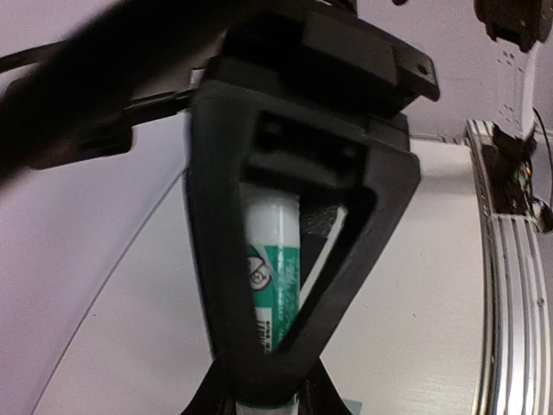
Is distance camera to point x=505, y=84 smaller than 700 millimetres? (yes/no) yes
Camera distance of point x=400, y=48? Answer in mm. ~77 millimetres
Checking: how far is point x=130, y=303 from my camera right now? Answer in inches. ~20.2 inches
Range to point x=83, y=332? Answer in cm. ~48.2 centimetres
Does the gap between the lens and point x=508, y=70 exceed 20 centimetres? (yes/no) yes
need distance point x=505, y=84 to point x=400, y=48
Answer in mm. ~434 millimetres
